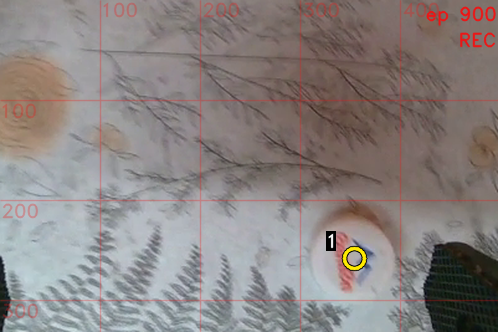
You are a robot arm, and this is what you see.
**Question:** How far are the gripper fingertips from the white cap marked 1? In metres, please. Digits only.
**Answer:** 0.10

